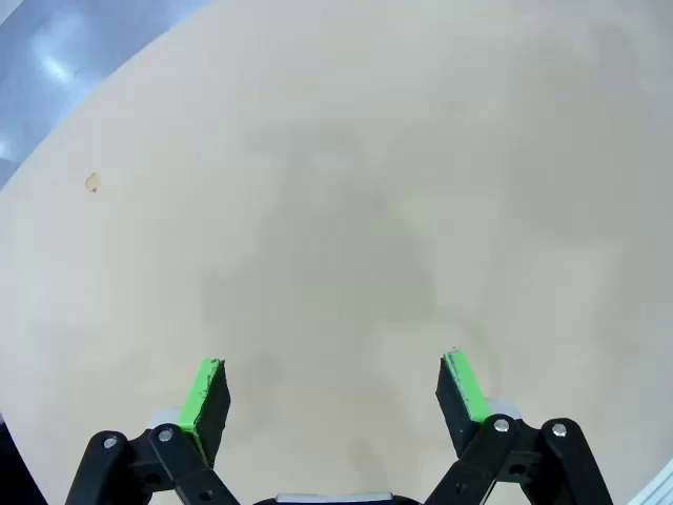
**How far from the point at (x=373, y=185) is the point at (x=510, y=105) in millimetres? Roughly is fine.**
About 128 mm.

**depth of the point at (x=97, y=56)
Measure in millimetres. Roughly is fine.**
About 1366 mm.

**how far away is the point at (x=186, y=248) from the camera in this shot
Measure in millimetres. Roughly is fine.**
About 269 mm.

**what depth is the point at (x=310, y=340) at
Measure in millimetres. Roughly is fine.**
About 252 mm.

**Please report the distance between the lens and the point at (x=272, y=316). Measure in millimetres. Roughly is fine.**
About 257 mm.

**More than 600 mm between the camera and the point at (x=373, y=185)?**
No.

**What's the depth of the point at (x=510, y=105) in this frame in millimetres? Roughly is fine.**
About 257 mm.

